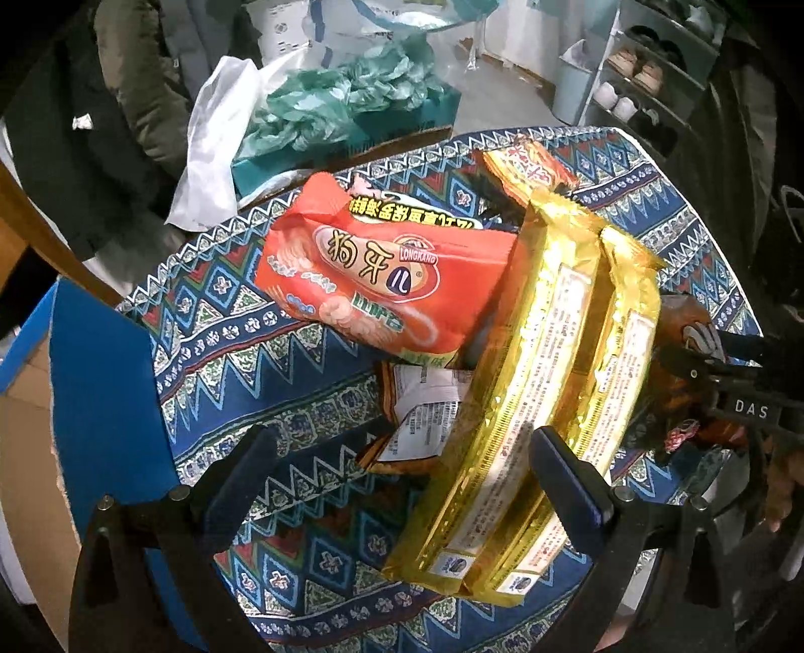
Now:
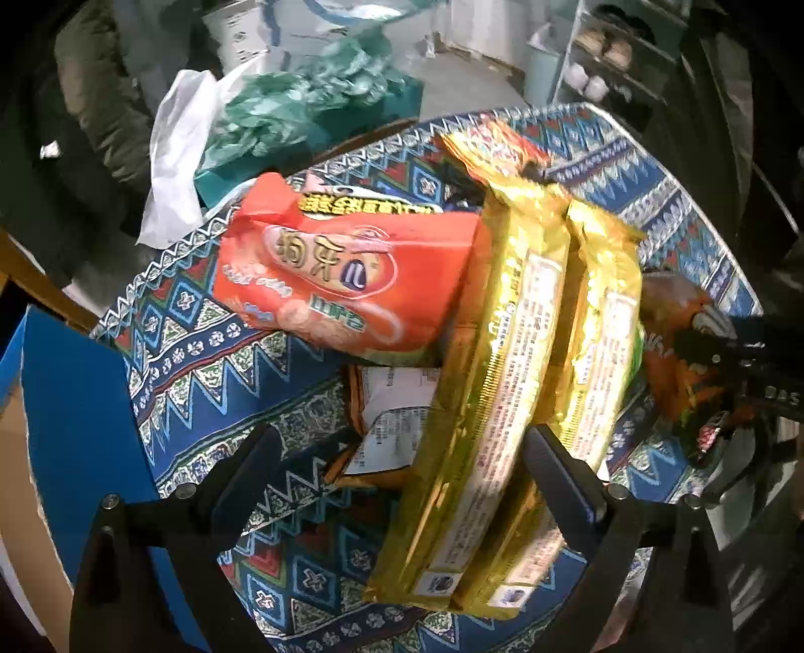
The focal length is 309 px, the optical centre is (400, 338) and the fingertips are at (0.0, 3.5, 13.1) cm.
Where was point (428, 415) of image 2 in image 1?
[458, 411]
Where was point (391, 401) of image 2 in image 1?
[425, 395]
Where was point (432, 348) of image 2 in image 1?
[462, 353]
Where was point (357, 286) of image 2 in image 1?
[401, 291]
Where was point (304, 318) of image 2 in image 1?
[346, 314]
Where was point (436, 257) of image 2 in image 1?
[475, 271]
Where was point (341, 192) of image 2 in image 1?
[389, 198]
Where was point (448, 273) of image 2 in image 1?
[484, 286]
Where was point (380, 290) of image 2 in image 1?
[421, 296]
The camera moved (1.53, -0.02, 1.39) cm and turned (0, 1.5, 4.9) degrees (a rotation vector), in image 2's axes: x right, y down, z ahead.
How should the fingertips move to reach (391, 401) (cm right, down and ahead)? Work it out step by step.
Same point in image 1: (425, 395)
Lens distortion: small
With the camera's turn undone = (425, 395) rotated by (0, -1.5, -4.9) degrees = (422, 393)
Parallax in x = 422 - 391 = 31 px
Pixels from centre = 422 - 400 = 22 px
Depth = (focal length * move right - pixels from centre * move ahead) / parallax = (309 * 1.53 - 22 * 1.39) / 31 = (472.77 - 30.58) / 31 = 442.19 / 31 = 14.3 cm
Right of the camera = (x - centre x) * depth / focal length = (391 - 400) * 14.3 / 309 = -0.4 cm
Down from the camera = (y - centre y) * depth / focal length = (401 - 338) * 14.3 / 309 = 2.9 cm
Offset = (right, down, depth) - fingertips = (-0.4, 2.9, 14.3) - (0.0, 3.5, 13.1) = (-0.4, -0.6, 1.2) cm
Between the fingers? maybe
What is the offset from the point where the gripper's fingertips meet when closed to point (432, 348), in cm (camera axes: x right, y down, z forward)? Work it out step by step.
Same point in image 1: (462, 353)
Lens distortion: small
With the camera's turn undone = (462, 353) rotated by (0, -1.5, -4.9) degrees = (455, 348)
Parallax in x = 455 - 432 = 23 px
Pixels from centre = 455 - 400 = 55 px
Depth = (focal length * move right - pixels from centre * move ahead) / parallax = (309 * 1.53 - 55 * 1.39) / 23 = (472.77 - 76.45) / 23 = 396.32 / 23 = 17.2 cm
Right of the camera = (x - centre x) * depth / focal length = (432 - 400) * 17.2 / 309 = 1.8 cm
Down from the camera = (y - centre y) * depth / focal length = (348 - 338) * 17.2 / 309 = 0.6 cm
Offset = (right, down, depth) - fingertips = (1.8, 0.6, 17.2) - (0.0, 3.5, 13.1) = (1.8, -2.9, 4.1) cm
Between the fingers? no
